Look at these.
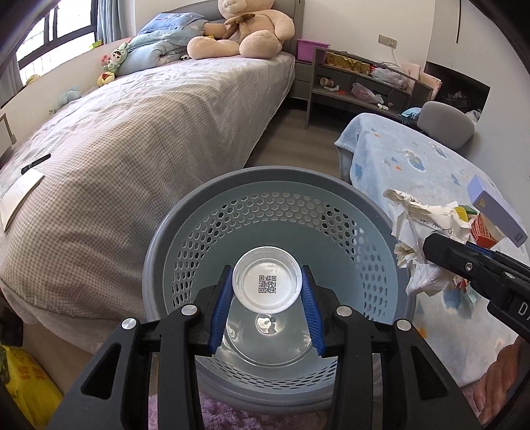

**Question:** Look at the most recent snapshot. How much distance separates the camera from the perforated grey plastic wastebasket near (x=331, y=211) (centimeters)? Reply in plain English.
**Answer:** 26.5 cm or so.

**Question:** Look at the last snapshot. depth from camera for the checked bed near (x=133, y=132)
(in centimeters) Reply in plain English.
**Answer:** I'd say 27.7 cm.

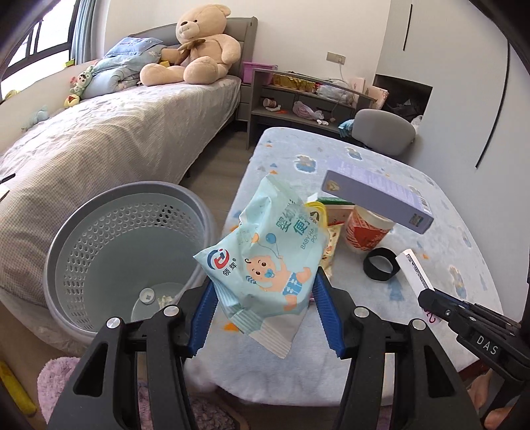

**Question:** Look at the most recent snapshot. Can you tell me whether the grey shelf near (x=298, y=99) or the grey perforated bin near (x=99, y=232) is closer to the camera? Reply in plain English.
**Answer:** It looks like the grey perforated bin is nearer.

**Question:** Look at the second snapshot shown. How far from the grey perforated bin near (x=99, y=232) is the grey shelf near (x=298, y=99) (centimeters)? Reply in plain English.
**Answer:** That's roughly 160.3 cm.

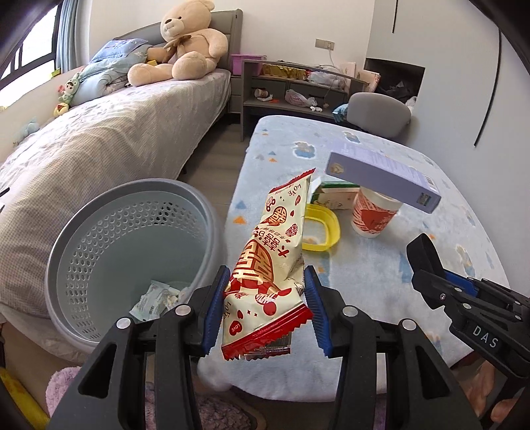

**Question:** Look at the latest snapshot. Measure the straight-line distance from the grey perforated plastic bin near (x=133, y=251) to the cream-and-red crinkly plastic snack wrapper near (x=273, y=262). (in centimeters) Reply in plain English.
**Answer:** The distance is about 33.9 cm.

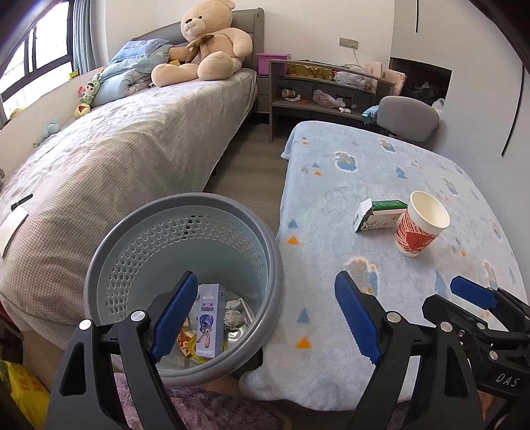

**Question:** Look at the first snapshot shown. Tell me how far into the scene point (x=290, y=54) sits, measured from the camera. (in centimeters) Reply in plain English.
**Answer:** Around 113.6 cm.

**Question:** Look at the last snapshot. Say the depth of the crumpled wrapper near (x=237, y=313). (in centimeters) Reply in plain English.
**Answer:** Maybe 39.5 cm.

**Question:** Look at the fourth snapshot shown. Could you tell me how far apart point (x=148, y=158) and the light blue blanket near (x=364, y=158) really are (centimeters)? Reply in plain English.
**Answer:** Straight line: 57.7 cm.

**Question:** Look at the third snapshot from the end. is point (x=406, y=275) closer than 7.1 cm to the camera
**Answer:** nope

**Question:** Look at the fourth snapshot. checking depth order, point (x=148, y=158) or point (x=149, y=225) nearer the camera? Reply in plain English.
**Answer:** The nearer one is point (x=149, y=225).

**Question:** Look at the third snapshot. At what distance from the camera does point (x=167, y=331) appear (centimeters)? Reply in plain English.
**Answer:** I'd say 6.2 cm.

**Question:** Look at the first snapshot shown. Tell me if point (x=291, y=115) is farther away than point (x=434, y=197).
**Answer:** yep

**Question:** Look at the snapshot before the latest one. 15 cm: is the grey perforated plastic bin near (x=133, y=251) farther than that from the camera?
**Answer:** yep

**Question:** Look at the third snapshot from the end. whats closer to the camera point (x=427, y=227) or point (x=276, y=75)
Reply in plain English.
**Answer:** point (x=427, y=227)

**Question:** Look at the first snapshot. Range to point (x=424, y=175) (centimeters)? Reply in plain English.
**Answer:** Estimated at 32.4 cm.

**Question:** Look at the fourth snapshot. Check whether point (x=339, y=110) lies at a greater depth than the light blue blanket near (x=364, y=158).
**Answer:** yep

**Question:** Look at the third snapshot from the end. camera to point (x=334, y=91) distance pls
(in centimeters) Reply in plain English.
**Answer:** Point (x=334, y=91) sits about 131.8 cm away.

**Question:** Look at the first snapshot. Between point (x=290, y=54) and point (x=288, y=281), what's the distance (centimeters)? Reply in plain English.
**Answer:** Around 169.1 cm, point to point.

